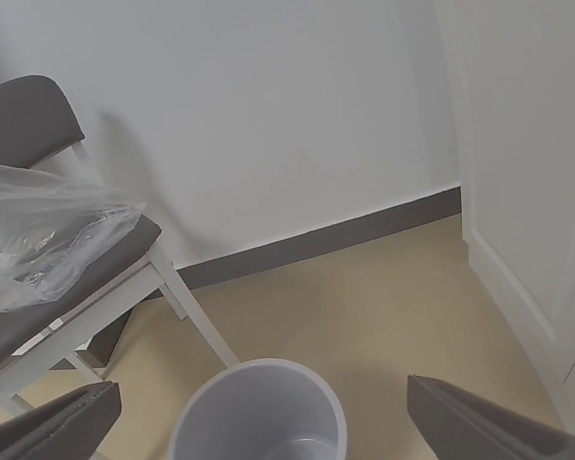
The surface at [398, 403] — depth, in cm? around 52.9 cm
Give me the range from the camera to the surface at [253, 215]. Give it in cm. around 89.5 cm
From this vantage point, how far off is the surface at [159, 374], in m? around 0.755 m
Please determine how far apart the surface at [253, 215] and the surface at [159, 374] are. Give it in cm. around 51.3 cm
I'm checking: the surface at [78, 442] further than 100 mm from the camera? no
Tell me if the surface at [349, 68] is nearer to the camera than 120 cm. yes
